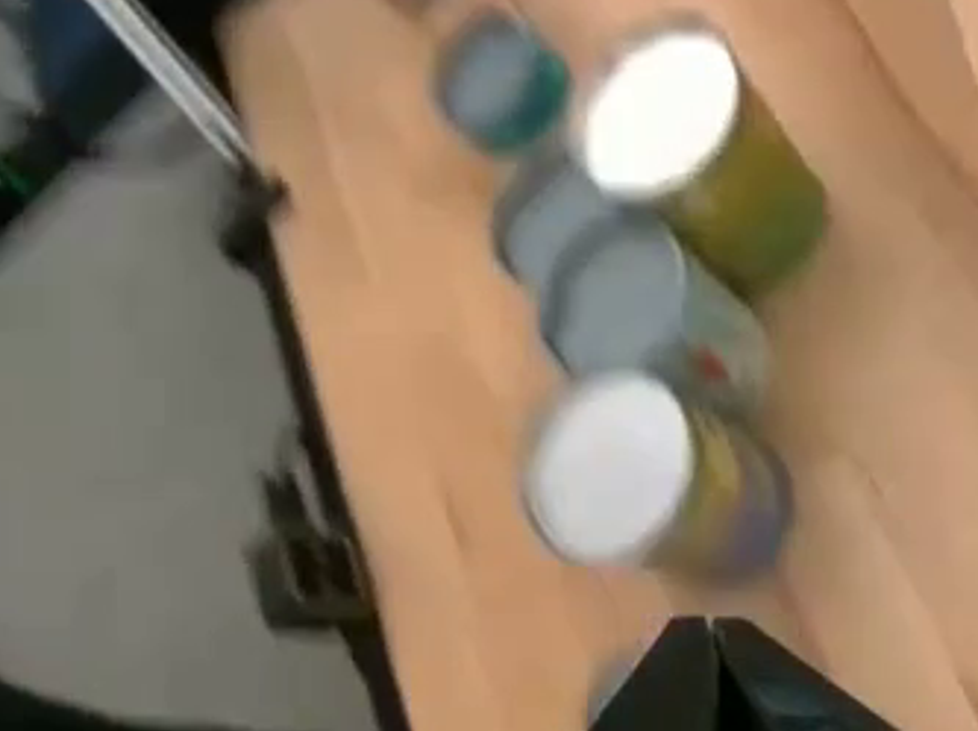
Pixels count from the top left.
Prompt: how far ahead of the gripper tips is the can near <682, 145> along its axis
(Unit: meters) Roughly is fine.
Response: 0.25

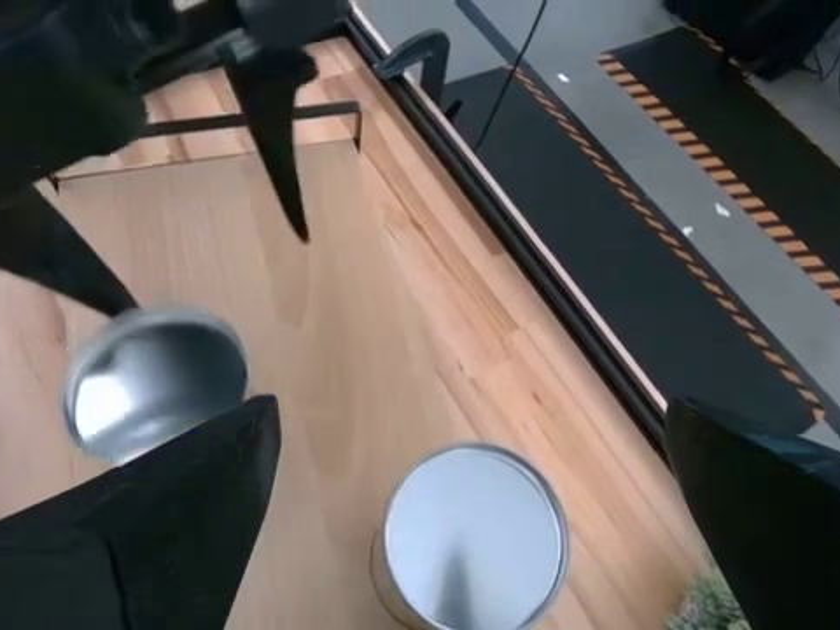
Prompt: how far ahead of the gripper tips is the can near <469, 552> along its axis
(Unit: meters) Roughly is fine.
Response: 0.06

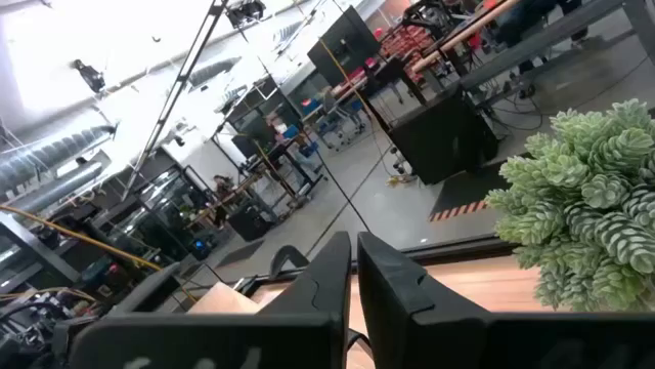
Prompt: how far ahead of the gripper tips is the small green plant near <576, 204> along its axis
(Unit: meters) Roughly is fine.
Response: 0.09

